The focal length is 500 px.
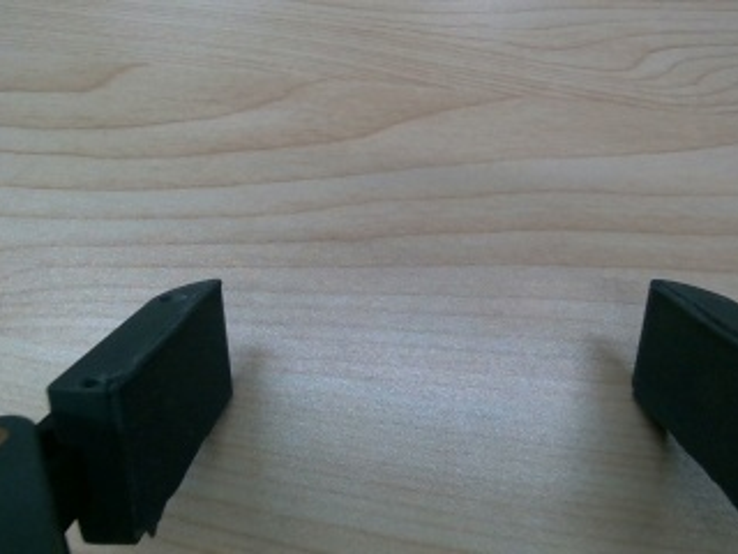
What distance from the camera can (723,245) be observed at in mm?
115

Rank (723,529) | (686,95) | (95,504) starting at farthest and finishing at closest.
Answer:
(686,95) → (723,529) → (95,504)

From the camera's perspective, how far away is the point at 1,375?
0.352 feet

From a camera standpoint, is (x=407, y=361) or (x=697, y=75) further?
(x=697, y=75)

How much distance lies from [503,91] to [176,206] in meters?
0.094

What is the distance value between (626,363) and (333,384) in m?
0.062

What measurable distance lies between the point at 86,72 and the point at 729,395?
0.173 m

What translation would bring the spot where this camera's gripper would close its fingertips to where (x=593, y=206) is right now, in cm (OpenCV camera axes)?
(4.2, -2.4, 0.9)

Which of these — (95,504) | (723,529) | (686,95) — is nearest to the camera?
(95,504)

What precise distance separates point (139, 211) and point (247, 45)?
64mm

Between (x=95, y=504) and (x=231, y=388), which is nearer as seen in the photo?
(x=95, y=504)

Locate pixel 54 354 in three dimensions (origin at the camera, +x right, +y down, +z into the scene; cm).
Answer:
(-6.7, 1.6, 10.9)

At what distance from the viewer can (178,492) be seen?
95mm

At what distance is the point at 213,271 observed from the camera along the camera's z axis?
0.117 m

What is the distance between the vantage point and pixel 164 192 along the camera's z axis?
127 mm

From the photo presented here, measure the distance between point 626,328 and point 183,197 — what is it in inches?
4.28

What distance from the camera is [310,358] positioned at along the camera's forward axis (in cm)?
10.7

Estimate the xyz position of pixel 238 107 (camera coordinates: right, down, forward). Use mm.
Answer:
(-36, -47, 140)

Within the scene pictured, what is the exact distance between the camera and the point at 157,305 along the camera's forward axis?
0.081 metres

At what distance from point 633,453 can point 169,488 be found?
3.26 inches

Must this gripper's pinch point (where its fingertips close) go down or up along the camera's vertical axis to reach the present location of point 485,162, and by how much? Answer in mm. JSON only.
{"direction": "up", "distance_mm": 36}

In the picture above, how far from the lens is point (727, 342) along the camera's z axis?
0.067m

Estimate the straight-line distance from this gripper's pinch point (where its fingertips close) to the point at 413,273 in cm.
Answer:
0.9

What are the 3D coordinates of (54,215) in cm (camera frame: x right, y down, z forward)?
(-7.7, -1.5, 12.5)

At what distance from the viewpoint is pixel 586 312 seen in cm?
10.9

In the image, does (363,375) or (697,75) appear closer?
(363,375)

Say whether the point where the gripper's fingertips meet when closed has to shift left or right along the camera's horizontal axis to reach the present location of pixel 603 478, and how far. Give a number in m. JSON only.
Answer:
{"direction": "right", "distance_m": 0.031}
